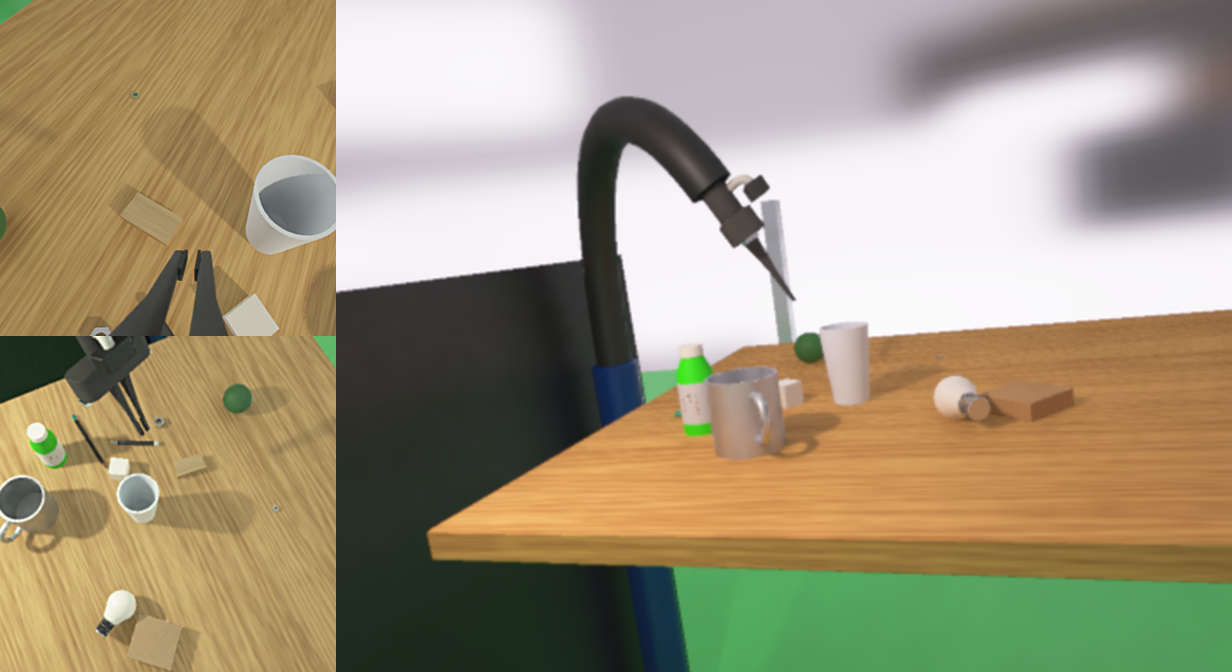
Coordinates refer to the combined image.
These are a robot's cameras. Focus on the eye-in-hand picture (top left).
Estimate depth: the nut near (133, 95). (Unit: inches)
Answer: 15.0 inches.
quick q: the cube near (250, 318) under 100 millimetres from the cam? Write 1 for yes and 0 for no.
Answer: 0
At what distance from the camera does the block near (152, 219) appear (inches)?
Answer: 10.9 inches.
